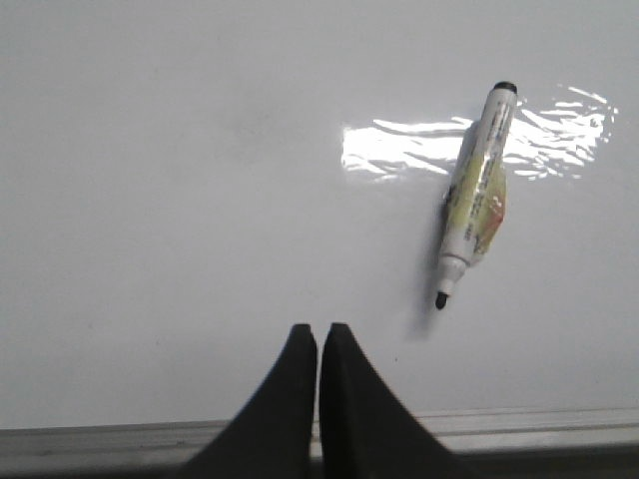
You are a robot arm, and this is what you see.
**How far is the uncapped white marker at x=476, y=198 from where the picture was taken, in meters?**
The camera is 0.249 m from the uncapped white marker at x=476, y=198.

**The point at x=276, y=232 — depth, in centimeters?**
Looks like 26.6 cm.

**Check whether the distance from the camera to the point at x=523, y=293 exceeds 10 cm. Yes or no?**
yes

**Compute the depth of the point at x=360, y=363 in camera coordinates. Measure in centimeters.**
Approximately 9.3 cm.

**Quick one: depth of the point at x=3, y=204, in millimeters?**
It's 265 mm away.

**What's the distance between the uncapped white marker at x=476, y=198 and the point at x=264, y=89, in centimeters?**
They're about 13.8 cm apart.

